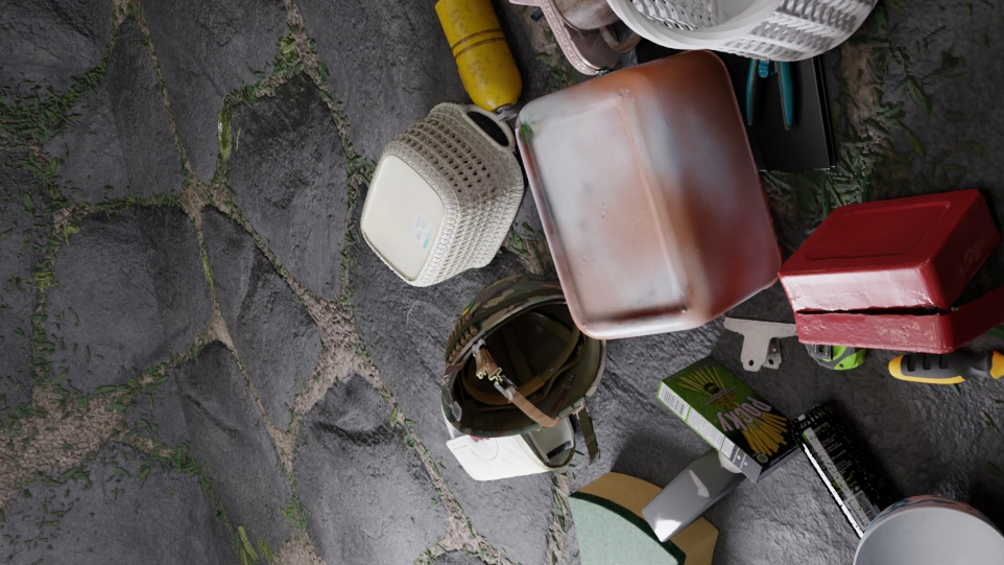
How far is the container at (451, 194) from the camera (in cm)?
129.6
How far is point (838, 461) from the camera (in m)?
0.933
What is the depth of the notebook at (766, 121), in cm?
97.5
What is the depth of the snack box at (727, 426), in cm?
103.9
